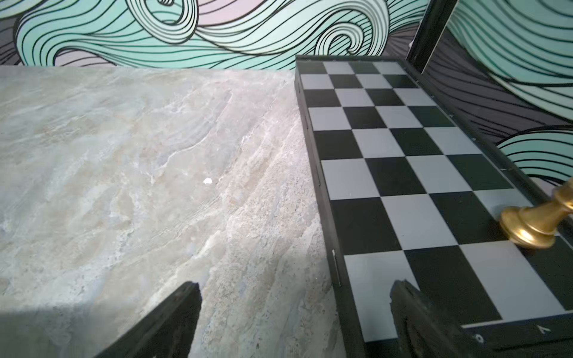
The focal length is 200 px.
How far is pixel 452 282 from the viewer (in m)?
0.120

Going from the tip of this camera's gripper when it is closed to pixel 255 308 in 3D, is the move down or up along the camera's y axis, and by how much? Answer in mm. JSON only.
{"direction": "down", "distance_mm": 34}

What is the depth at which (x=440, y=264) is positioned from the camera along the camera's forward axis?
12.5 centimetres

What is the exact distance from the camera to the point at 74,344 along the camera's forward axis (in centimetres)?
12.4

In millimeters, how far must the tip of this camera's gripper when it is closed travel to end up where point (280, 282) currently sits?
59

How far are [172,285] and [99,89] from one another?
0.313 meters

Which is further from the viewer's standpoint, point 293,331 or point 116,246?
point 116,246

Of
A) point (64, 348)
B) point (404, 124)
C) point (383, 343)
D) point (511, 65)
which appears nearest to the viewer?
point (383, 343)

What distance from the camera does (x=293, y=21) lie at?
0.372m

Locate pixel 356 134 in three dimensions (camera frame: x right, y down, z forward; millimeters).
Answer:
(63, -38, 196)

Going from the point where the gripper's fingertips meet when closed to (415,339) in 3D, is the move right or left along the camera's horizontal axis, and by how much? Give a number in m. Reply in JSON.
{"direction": "right", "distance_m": 0.050}

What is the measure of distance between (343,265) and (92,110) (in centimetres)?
35.3

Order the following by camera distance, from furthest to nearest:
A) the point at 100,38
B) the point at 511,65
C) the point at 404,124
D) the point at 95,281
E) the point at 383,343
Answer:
the point at 100,38, the point at 511,65, the point at 404,124, the point at 95,281, the point at 383,343

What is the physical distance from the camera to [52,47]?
0.359 m

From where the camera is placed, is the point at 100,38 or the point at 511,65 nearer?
the point at 511,65

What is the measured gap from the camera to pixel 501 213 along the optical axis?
0.145 metres

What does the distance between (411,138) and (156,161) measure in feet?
0.871

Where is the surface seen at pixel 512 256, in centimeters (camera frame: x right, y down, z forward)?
(14.3, 4.9, 13.0)

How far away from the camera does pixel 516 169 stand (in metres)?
0.177

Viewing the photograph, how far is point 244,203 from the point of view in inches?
7.49

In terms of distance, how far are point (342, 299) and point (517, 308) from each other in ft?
0.316

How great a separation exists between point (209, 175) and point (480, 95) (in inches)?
15.21

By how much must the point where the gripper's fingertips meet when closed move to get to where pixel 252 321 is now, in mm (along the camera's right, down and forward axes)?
(-27, 40, 39)

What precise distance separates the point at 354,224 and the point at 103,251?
0.194 metres

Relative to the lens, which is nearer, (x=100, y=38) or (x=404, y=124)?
(x=404, y=124)

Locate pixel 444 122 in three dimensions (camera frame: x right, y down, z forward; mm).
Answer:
(168, -56, 222)

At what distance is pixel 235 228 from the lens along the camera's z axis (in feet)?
0.572
